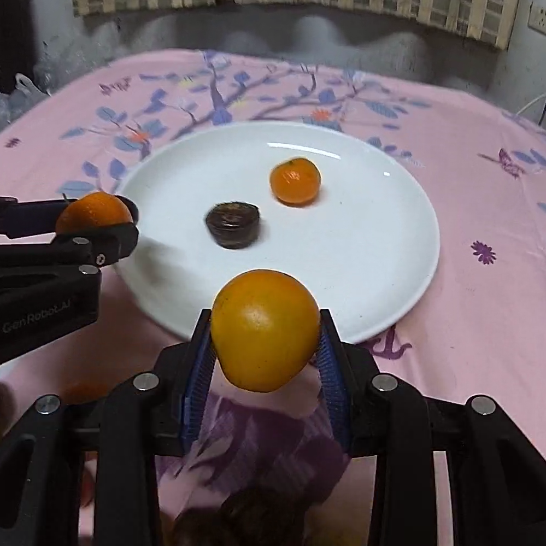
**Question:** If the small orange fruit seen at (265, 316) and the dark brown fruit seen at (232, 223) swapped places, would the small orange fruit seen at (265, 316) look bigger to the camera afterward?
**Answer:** no

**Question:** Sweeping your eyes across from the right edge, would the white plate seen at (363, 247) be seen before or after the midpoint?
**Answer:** before

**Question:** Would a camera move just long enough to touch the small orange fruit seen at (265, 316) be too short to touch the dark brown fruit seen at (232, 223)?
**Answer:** yes

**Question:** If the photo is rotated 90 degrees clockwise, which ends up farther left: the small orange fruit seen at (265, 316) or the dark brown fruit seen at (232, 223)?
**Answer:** the small orange fruit

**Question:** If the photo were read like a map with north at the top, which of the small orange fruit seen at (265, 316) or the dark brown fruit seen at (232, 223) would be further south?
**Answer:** the small orange fruit

